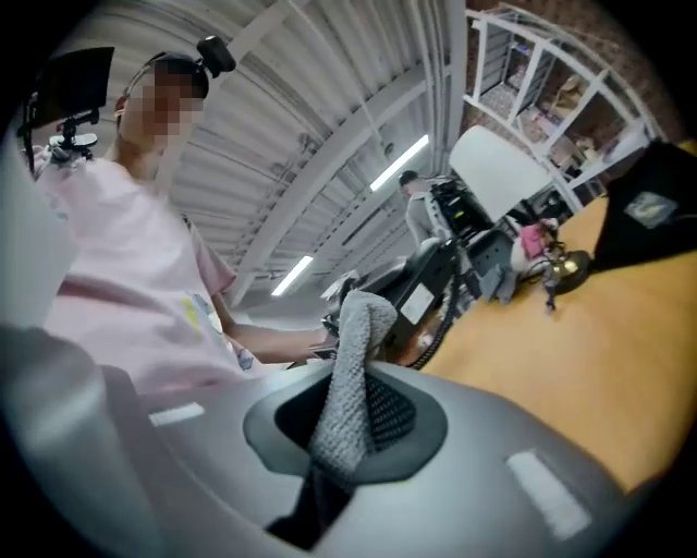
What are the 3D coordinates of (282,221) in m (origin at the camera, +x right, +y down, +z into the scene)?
(-1.000, -0.827, 2.239)

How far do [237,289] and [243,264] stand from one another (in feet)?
1.828

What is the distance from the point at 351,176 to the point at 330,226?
1.263m

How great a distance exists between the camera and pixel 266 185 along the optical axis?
6.263ft

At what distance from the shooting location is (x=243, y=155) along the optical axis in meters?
1.372

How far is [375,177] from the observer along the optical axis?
305.0cm

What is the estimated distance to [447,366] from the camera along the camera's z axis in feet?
1.129

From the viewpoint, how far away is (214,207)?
1.633 metres

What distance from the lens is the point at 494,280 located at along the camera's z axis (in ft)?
1.324

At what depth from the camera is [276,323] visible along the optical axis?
12.434ft

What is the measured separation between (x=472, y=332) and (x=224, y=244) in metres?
3.050

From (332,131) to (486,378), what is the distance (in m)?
2.673

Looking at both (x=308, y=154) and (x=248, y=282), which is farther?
(x=248, y=282)

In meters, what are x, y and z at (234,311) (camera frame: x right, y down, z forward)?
(-2.570, 0.741, 3.152)

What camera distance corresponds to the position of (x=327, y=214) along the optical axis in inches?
126.67

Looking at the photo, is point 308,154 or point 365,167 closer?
point 308,154

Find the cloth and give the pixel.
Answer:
[356,365]

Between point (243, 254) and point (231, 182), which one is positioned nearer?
point (231, 182)
